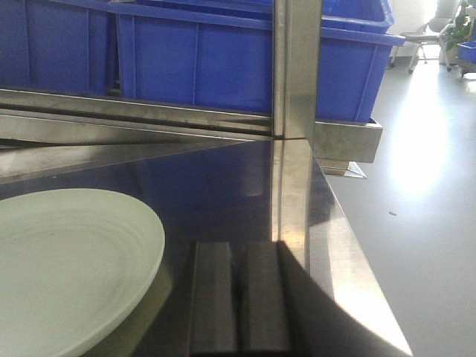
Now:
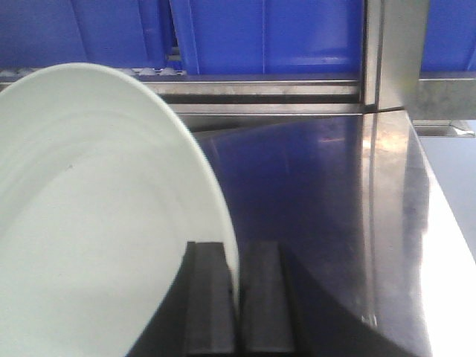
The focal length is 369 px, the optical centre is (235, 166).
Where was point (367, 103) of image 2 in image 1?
[276, 133]
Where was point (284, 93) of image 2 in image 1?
[209, 122]
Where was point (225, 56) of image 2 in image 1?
[161, 88]
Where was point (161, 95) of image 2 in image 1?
[97, 114]
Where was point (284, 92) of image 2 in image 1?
[209, 121]
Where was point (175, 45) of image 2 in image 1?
[117, 78]
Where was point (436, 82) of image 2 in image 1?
[332, 126]
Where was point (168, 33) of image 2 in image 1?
[112, 70]
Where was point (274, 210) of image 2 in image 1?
[187, 193]
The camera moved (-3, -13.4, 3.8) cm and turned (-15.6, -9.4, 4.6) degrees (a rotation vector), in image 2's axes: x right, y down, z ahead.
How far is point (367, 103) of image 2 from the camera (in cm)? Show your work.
In image 1: (276, 133)
Lens distortion: small
Corrected for the turn = (276, 133) rotated by (15.6, 9.4, -4.6) degrees = (337, 17)
Parallax in y = 17 - 103 = -86 px
Pixels from centre = 17 - 166 = -149 px
Depth = (focal length * move down - pixels from centre * move ahead) / parallax = (369 * (-13.4) - (-149) * 3.8) / (-86) = (-4944.6 - (-566.2)) / (-86) = -4378.4 / (-86) = 50.9 cm
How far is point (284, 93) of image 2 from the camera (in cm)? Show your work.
In image 1: (209, 122)
Lens distortion: small
Corrected for the turn = (209, 122) rotated by (15.6, 9.4, -4.6) degrees = (262, 14)
Parallax in y = 14 - 93 = -79 px
Pixels from centre = 14 - 166 = -152 px
Depth = (focal length * move down - pixels from centre * move ahead) / parallax = (369 * (-13.4) - (-152) * 3.8) / (-79) = (-4944.6 - (-577.6)) / (-79) = -4367 / (-79) = 55.3 cm
